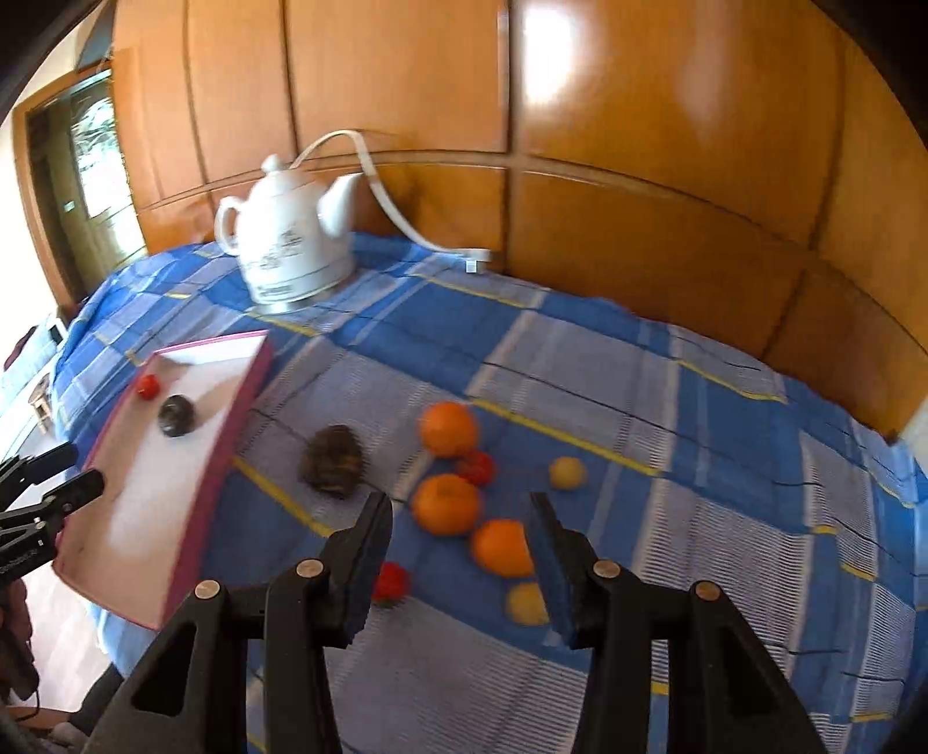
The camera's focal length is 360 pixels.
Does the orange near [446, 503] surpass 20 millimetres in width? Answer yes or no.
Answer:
Yes.
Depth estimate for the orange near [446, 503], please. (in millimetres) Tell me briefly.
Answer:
204 millimetres from the camera.
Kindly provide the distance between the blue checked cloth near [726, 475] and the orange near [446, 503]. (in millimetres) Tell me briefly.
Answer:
240 millimetres
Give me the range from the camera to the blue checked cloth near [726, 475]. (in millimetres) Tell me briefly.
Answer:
It's 237 millimetres away.
